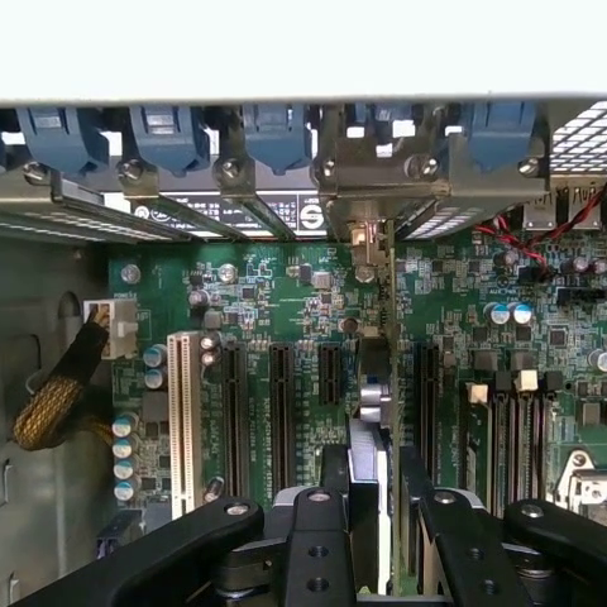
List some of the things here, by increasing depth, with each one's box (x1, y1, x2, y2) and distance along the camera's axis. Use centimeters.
blue plastic clip: [460, 101, 536, 172]; 8.9 cm
blue plastic clip: [129, 106, 210, 177]; 8.9 cm
blue plastic clip: [243, 104, 312, 176]; 9.0 cm
blue plastic clip: [16, 107, 109, 175]; 9.0 cm
white PCI slot: [167, 331, 202, 520]; 20.2 cm
cylindrical capacitor: [507, 302, 534, 325]; 20.5 cm
cylindrical capacitor: [483, 302, 510, 326]; 20.5 cm
cylindrical capacitor: [144, 368, 167, 389]; 20.9 cm
cylindrical capacitor: [143, 344, 167, 368]; 20.9 cm
black expansion slot: [414, 344, 439, 484]; 20.9 cm
cylindrical capacitor: [111, 412, 139, 438]; 21.0 cm
black expansion slot: [319, 343, 343, 406]; 21.0 cm
black expansion slot: [269, 343, 296, 497]; 21.1 cm
black expansion slot: [221, 341, 250, 497]; 21.2 cm
cylindrical capacitor: [202, 477, 225, 503]; 21.2 cm

